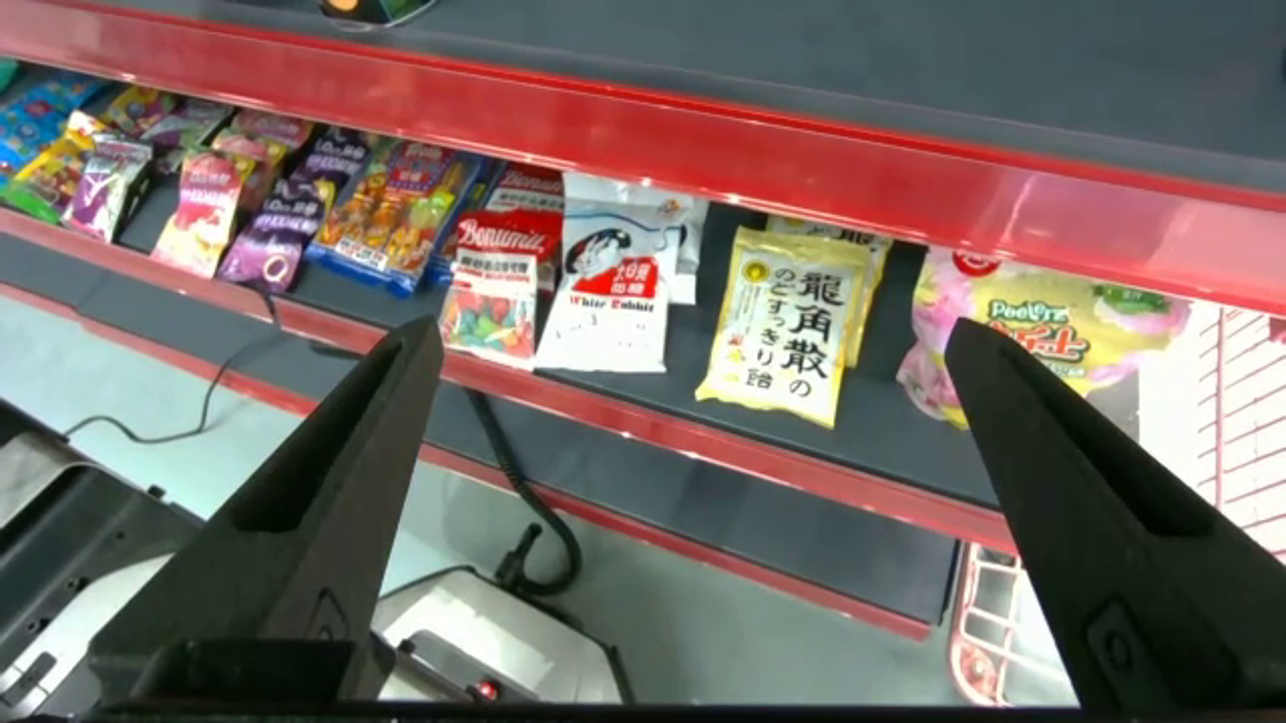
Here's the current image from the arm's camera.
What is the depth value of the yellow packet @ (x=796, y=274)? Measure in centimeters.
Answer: 65 cm
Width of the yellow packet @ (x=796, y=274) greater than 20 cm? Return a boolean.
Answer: false
